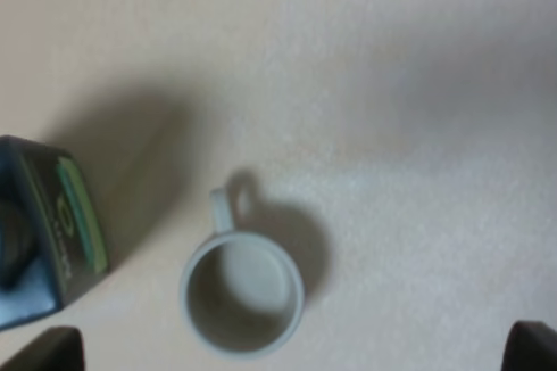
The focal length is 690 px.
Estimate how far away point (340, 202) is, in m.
0.336
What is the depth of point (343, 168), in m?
0.336
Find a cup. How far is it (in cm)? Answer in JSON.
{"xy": [242, 286], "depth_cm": 33.3}
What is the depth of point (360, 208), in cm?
33.7
